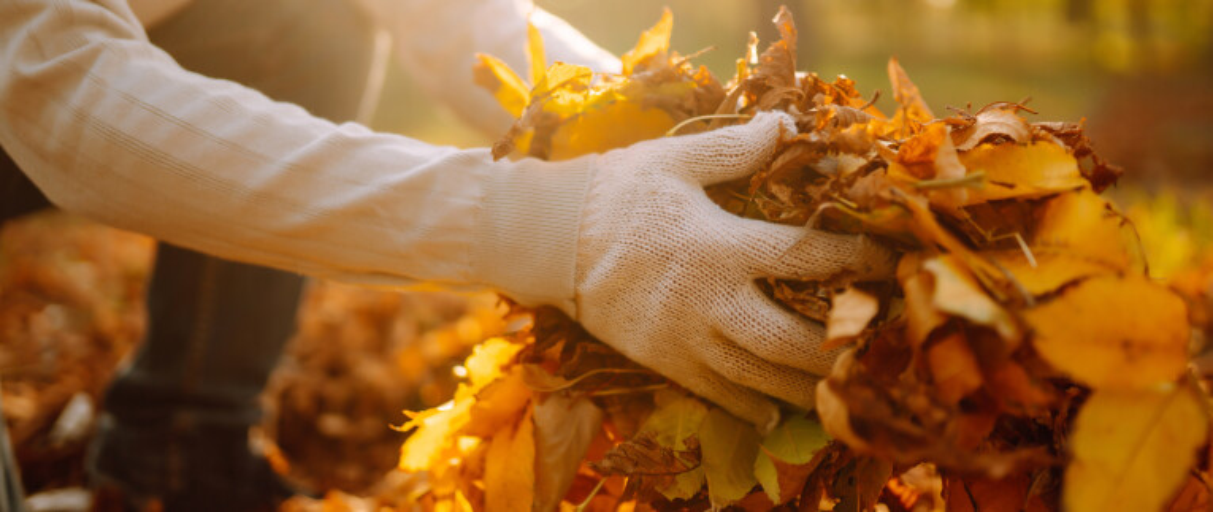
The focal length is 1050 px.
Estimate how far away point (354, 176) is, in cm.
57.2
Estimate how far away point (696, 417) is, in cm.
56.1
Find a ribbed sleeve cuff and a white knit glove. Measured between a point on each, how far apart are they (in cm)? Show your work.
Ribbed sleeve cuff: pixel (533, 230), depth ≈ 55.6 cm
White knit glove: pixel (698, 268), depth ≈ 52.4 cm
Offset in the image plane ≈ 8.7 cm
Depth offset = 55.6 - 52.4 = 3.2 cm
Distance = sqrt(offset in the image plane^2 + depth offset^2) = sqrt(8.7^2 + 3.2^2) = 9.3 cm
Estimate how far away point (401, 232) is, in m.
0.571
